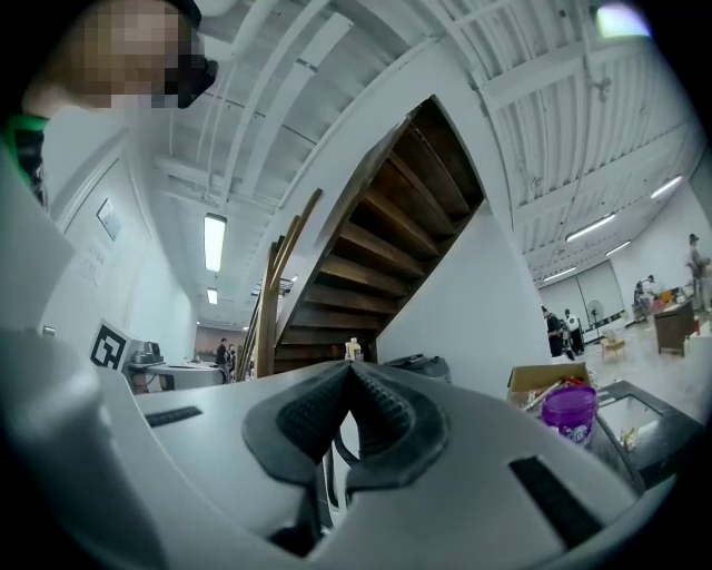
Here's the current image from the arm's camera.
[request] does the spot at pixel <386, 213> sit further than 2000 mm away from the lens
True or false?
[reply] false
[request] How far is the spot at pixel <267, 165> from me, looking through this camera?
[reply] 113.6 cm
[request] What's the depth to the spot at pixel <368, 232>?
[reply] 124.6 cm
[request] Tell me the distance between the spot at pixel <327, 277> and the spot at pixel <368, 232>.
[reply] 48.2 cm
